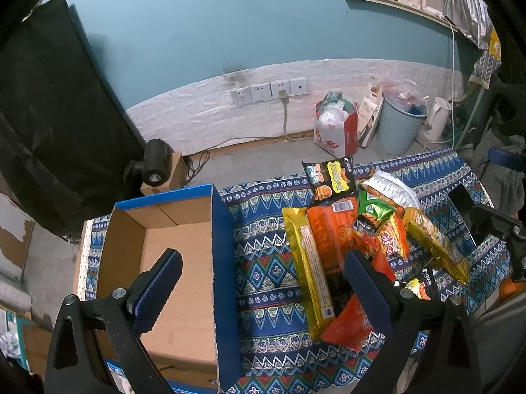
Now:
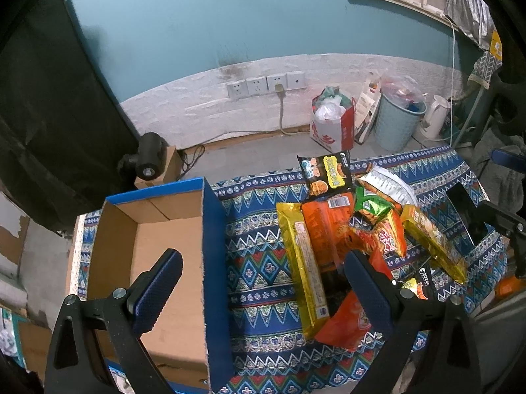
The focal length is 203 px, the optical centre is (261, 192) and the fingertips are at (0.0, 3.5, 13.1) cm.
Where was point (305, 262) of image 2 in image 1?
[311, 265]
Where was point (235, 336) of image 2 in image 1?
[243, 337]
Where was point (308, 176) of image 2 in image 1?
[313, 181]
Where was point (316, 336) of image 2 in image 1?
[321, 336]
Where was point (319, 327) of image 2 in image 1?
[325, 327]
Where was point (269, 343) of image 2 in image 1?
[276, 343]
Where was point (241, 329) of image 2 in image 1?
[249, 330]
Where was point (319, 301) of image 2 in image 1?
[325, 302]
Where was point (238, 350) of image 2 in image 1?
[245, 352]
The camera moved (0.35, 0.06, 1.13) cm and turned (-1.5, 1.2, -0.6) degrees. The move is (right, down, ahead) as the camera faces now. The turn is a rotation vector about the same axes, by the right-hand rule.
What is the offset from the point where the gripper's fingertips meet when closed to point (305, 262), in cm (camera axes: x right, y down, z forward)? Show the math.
Match in image 1: (311, 265)
Lens distortion: small
Corrected for the turn = (311, 265) rotated by (1.5, -1.2, 0.6) degrees = (305, 259)
Disparity in y = 259 - 262 = -3 px, too small to triangulate
Estimated depth ≈ 27.8 cm
Right of the camera ≈ 6.3 cm
Down from the camera ≈ 10.3 cm
From the fingertips = (right, down, depth) - fingertips = (6.3, 10.3, 27.8) - (0.0, 3.5, 13.1) = (6.3, 6.8, 14.7) cm
Would closing now pinch that exact spot? no
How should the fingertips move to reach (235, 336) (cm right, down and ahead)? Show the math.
Match in image 1: (243, 337)
Lens distortion: too large to triangulate
Estimated depth ≈ 26.1 cm
Right of the camera ≈ -4.3 cm
Down from the camera ≈ 22.9 cm
From the fingertips = (right, down, depth) - fingertips = (-4.3, 22.9, 26.1) - (0.0, 3.5, 13.1) = (-4.3, 19.4, 13.0) cm
Would closing now pinch that exact spot? no
